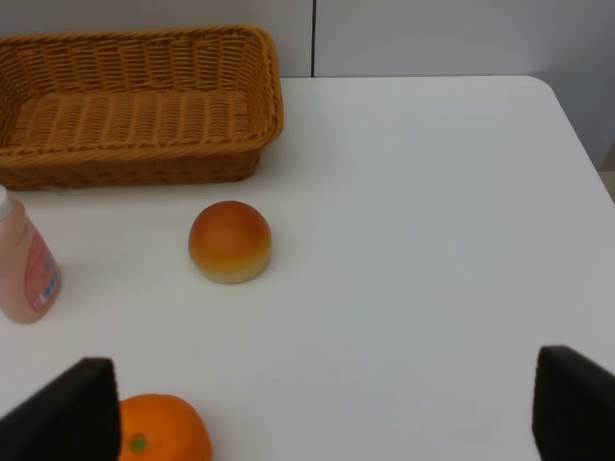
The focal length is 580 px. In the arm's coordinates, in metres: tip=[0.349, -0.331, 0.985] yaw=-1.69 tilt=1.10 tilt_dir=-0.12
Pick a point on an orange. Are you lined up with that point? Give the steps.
Orange: pixel (159, 426)
Where the gripper would land, going straight down: below the picture
Error right in the picture ≈ -0.090 m
Error up in the picture ≈ 0.080 m
Picture right, in the arm's axes = (cos(yaw), sin(yaw)) = (cos(-1.69), sin(-1.69)) = (-0.119, -0.993)
Picture up, in the arm's axes = (-sin(yaw), cos(yaw)) = (0.993, -0.119)
Move = error right · picture right + error up · picture up = -0.090 · (-0.119, -0.993) + 0.080 · (0.993, -0.119) = (0.090, 0.080) m
Target = tip + move = (0.349, -0.331) + (0.090, 0.080) = (0.439, -0.251) m
Length of the move = √(0.090² + 0.080²) = 0.120 m
Lined up (within 0.02 m)? 0.120 ≥ 0.02, so no
